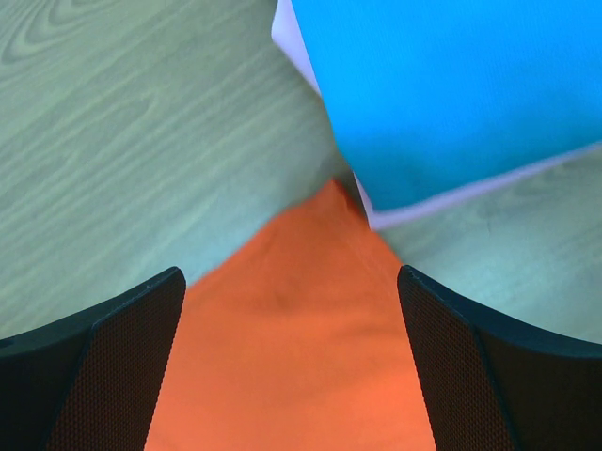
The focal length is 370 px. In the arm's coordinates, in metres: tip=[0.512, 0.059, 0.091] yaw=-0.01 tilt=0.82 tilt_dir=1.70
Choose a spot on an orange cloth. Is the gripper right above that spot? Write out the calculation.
Orange cloth: pixel (292, 357)
Going straight down, the gripper lands at: (311, 252)
Offset right in the picture ≈ -0.013 m
Offset up in the picture ≈ -0.066 m
Picture right, in the arm's axes = (cos(yaw), sin(yaw)) = (cos(-0.01), sin(-0.01)) = (1.000, -0.010)
Picture up, in the arm's axes = (-sin(yaw), cos(yaw)) = (0.010, 1.000)
Move = offset right · picture right + offset up · picture up = -0.013 · (1.000, -0.010) + (-0.066) · (0.010, 1.000) = (-0.014, -0.066) m
Goal = tip + move = (0.512, 0.059) + (-0.014, -0.066) = (0.498, -0.007) m
Distance to move = √((-0.014)² + (-0.066)²) = 0.067 m
Lined up (within 0.02 m)? 0.067 ≥ 0.02, so no
